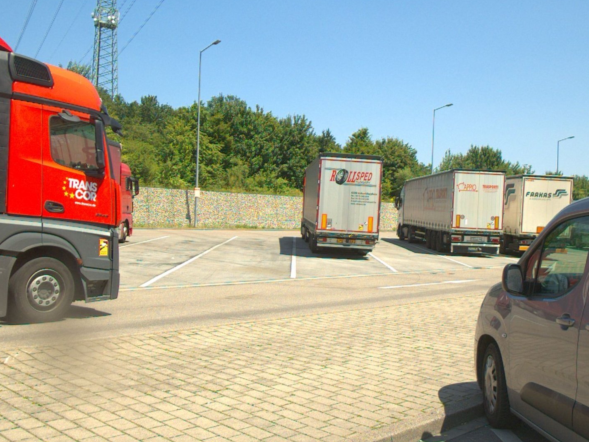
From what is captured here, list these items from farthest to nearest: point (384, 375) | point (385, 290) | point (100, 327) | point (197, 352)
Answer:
point (385, 290) > point (100, 327) > point (197, 352) > point (384, 375)

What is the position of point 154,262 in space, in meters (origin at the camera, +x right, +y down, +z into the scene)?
(-4.43, 1.27, 21.27)

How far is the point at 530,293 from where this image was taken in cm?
451

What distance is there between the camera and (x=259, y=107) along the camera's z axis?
5991 centimetres

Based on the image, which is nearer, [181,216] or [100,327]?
[100,327]

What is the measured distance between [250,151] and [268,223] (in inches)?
271

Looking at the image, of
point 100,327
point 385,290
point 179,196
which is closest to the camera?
point 100,327

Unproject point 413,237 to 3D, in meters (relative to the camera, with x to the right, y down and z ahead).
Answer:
(7.59, 0.98, 42.60)

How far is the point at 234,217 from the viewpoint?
51399 mm

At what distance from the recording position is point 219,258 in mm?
23946

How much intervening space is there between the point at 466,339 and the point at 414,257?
20.9 m

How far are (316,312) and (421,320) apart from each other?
61.8 inches

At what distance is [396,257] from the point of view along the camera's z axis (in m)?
28.8

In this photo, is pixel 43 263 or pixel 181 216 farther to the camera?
pixel 181 216

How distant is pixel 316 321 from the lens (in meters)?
9.54

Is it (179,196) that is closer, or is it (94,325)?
(94,325)

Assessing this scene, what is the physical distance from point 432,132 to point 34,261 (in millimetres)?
62333

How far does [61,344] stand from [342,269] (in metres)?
15.5

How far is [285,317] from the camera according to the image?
9515mm

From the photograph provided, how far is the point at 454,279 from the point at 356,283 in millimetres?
3630

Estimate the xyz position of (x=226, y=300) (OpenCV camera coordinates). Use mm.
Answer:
(-1307, 1465, 12883)

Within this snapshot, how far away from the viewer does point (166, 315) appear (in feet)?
34.3

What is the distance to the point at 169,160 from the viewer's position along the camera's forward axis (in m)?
50.5
